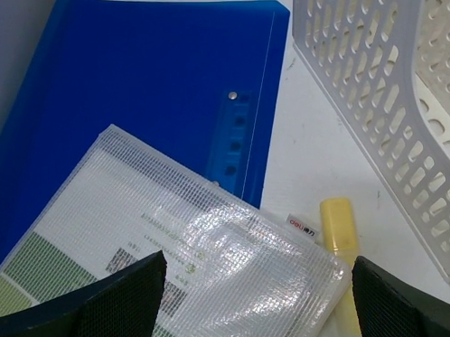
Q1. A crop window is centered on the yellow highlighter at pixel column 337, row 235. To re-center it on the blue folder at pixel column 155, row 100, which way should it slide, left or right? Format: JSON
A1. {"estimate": "left"}

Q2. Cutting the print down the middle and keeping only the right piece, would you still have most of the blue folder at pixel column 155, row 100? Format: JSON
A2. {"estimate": "no"}

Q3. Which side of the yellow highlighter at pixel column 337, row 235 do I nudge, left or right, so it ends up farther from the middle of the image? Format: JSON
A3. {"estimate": "left"}

